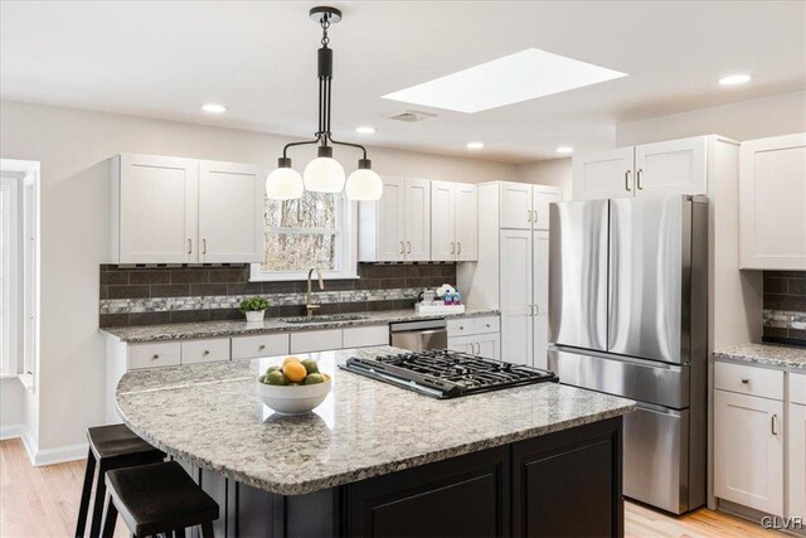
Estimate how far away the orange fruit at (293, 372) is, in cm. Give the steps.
Opposite edges: (282, 371), (307, 371)
Real size ~ 8.2 cm
Apparent size = 307 - 282 = 25 px
Focal length ~ 620 px
Distance = focal length * real size / apparent size = 620 * 8.2 / 25 = 203.4 cm
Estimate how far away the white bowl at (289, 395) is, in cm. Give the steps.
Opposite edges: (256, 392), (330, 390)
Real size ~ 24.6 cm
Apparent size = sqrt((330 - 256)**2 + (392 - 390)**2) = 74 px
Distance = focal length * real size / apparent size = 620 * 24.6 / 74 = 206.1 cm
